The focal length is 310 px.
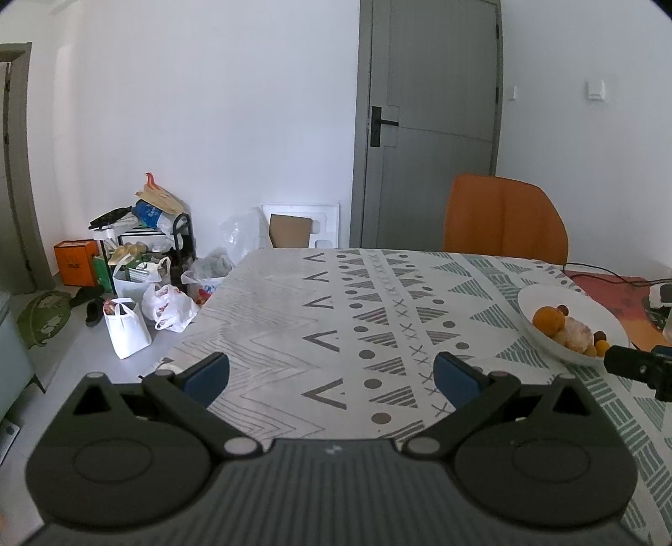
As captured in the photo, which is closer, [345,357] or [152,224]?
[345,357]

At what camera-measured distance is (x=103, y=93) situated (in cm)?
137.1

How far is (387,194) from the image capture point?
1752 mm

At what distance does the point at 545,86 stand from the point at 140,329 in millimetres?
2292

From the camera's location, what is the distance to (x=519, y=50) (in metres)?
1.144

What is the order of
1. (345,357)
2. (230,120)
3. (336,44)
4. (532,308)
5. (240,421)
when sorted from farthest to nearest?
(230,120), (336,44), (532,308), (345,357), (240,421)

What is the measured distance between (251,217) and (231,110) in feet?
2.127

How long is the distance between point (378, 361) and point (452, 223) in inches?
23.15

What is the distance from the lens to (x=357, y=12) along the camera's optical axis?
1269mm

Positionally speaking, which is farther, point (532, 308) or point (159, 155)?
point (159, 155)

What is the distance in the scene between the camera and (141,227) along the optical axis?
164.8 cm

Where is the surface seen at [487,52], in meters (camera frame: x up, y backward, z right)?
(1.376, -1.336, 0.935)

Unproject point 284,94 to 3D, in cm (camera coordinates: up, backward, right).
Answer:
(103.0, -150.0, -26.9)

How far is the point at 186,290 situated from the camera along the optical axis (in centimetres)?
165.6

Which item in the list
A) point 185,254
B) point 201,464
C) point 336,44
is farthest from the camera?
point 185,254

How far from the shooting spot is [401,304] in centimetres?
44.0

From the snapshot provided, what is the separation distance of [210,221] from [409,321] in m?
1.699

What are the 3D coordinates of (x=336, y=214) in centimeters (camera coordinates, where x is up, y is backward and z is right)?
(38.3, -178.9, 2.1)

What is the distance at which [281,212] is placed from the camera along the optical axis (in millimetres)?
1783

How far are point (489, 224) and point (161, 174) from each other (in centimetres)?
182.2

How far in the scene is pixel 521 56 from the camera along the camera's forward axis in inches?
45.40

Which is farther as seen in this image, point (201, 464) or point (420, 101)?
point (420, 101)

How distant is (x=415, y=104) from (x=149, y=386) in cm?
183.8
